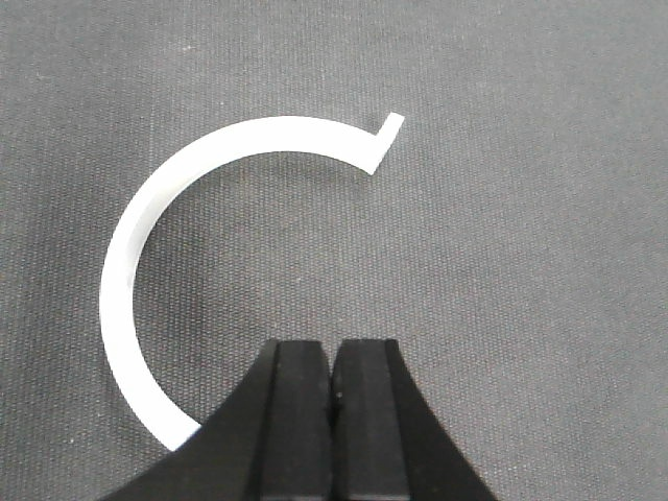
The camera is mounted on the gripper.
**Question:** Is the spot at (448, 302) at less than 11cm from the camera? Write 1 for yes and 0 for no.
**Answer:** 0

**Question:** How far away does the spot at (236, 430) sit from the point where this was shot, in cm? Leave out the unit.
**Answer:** 7.5

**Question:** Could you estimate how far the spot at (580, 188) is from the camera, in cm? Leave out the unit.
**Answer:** 28.2

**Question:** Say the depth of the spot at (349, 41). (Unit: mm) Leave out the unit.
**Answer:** 286

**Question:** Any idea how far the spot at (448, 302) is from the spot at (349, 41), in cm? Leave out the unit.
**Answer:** 15.1

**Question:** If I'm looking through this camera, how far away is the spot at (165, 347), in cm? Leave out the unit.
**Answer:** 24.2

